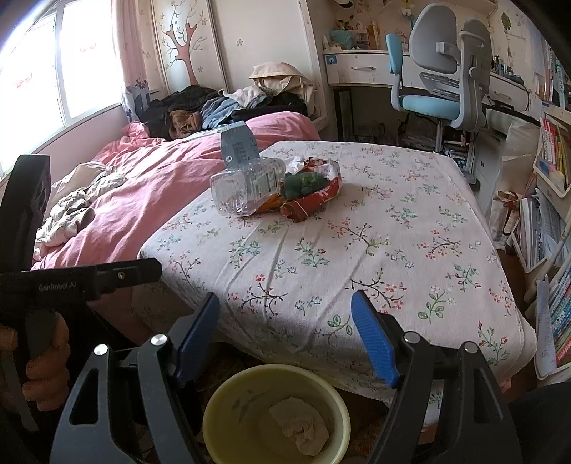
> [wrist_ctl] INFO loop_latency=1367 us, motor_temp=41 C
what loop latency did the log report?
1367 us
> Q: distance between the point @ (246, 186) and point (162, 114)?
1353 mm
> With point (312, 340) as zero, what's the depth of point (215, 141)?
384 mm
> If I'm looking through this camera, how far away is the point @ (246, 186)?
250 mm
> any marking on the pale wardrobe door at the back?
Yes, there's a tree with a brown trunk and branches drawn on it.
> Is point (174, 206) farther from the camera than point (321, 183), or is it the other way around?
point (174, 206)
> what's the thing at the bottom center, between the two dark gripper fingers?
It's a round, pale green plastic basin with a crumpled light cloth in it.
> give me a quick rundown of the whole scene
It's a cluttered bedroom with a cloth-covered surface in the middle holding a small pile of items. A bed with clothes heaped on it is on the left by a bright window, and a desk with an office chair is at the back right. Shelves packed with books and papers run along the right edge.
